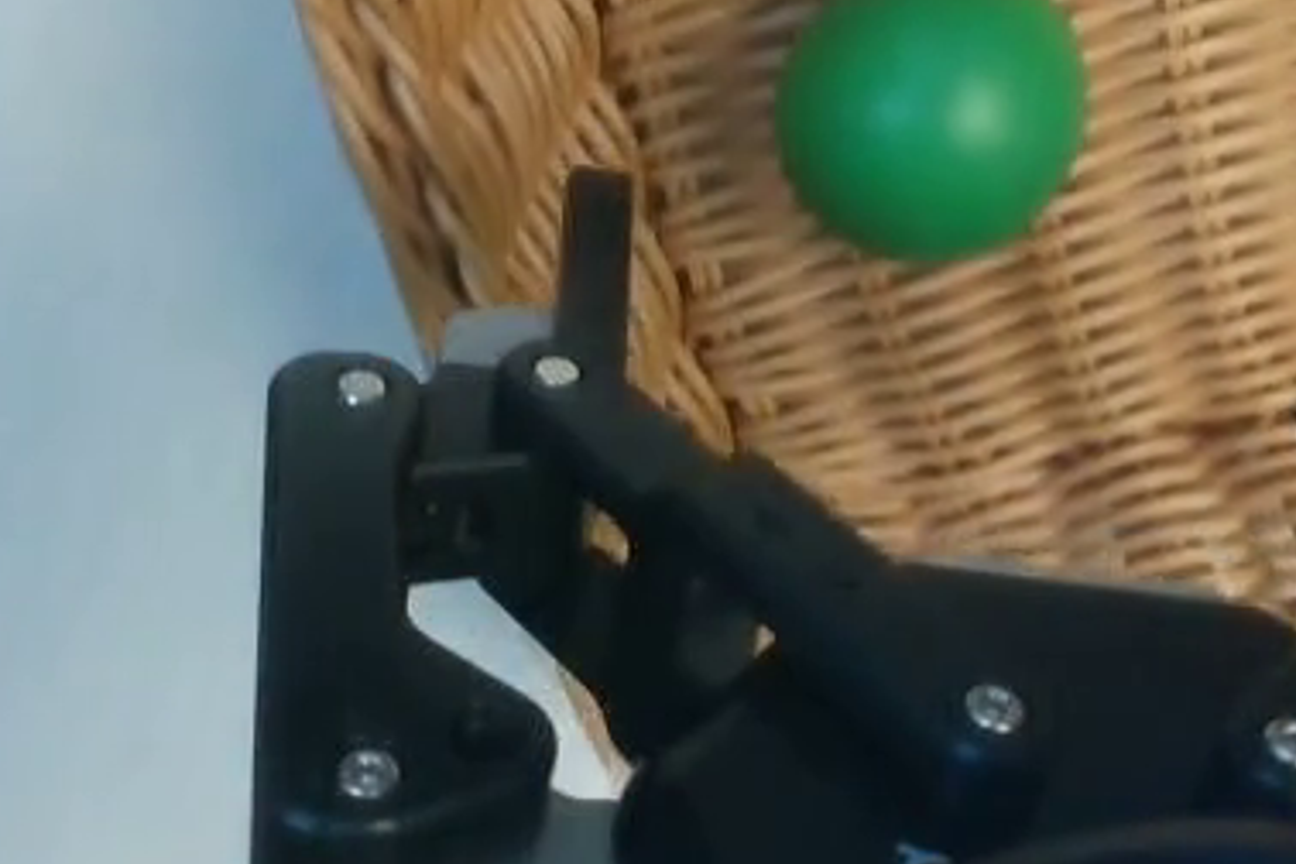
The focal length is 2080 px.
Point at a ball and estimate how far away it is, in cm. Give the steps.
Location: (930, 108)
Edge pixels: (776, 108), (1085, 108)
Apparent span = 1085 - 776 = 309 px
Real span ~ 4.0 cm
Depth = focal length * real span / apparent span = 2080 * 4.0 / 309 = 26.9 cm
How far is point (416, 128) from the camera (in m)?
0.27
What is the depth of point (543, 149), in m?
0.31
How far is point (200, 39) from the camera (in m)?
0.33
